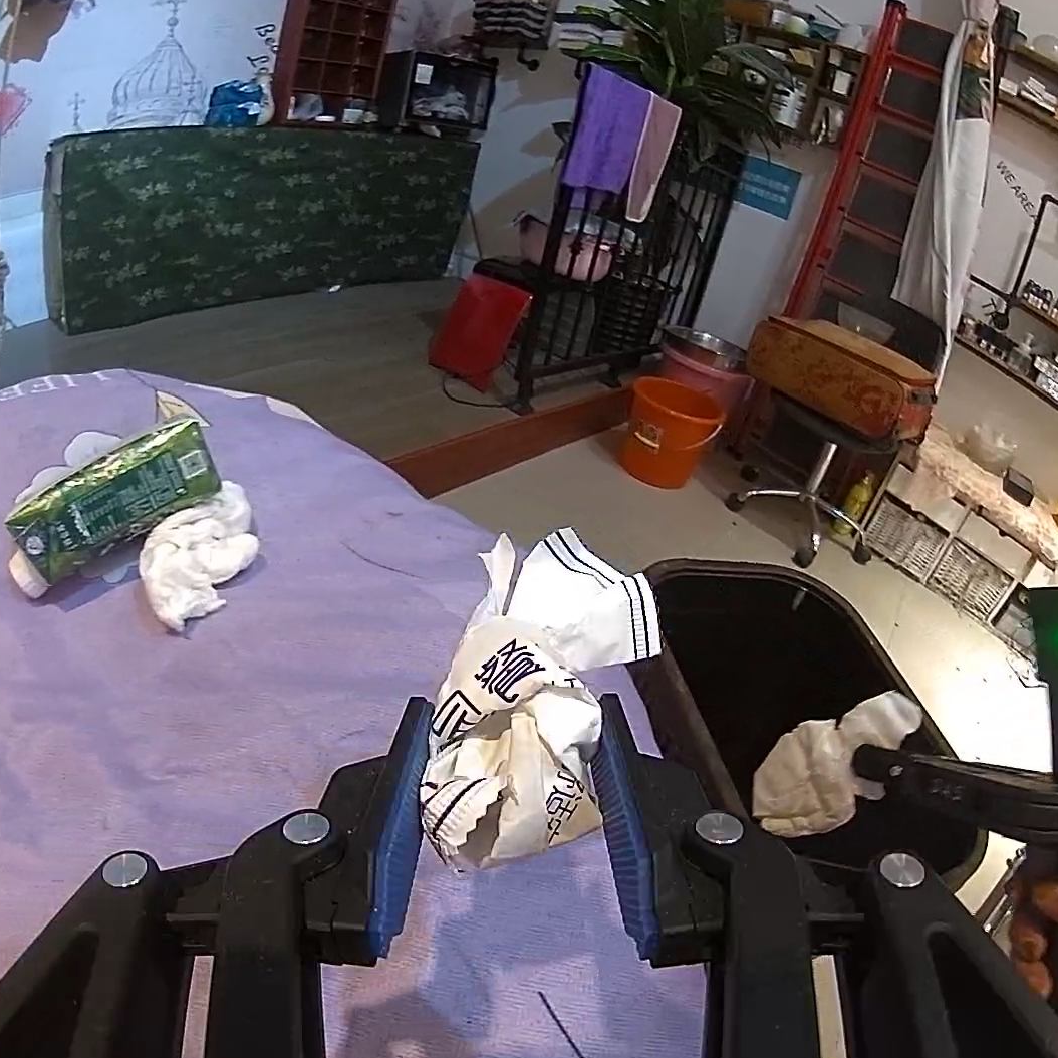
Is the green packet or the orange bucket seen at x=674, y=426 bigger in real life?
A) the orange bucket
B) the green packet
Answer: A) the orange bucket
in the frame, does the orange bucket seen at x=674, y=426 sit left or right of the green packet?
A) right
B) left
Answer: A) right
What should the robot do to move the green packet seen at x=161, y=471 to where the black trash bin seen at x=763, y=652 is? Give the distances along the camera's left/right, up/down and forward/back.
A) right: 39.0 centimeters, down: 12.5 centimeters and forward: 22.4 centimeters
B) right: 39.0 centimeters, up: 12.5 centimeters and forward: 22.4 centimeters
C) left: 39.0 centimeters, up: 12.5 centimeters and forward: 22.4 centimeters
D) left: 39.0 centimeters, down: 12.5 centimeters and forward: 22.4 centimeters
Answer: A) right: 39.0 centimeters, down: 12.5 centimeters and forward: 22.4 centimeters
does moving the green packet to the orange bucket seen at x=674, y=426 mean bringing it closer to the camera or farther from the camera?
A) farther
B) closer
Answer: A) farther
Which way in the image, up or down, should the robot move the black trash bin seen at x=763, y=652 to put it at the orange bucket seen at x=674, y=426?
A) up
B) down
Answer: A) up
